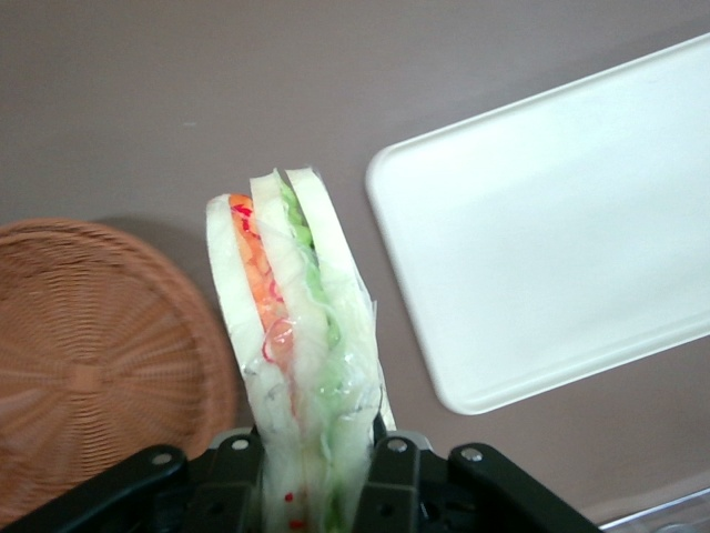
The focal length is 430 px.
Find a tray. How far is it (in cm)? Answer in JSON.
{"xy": [556, 234], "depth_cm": 40.6}
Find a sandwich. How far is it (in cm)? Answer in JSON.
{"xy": [292, 333], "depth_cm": 13.9}
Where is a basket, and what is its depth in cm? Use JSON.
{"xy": [99, 344], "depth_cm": 39.7}
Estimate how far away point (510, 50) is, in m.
0.40
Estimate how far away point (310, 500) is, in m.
0.11
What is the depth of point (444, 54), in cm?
39.5
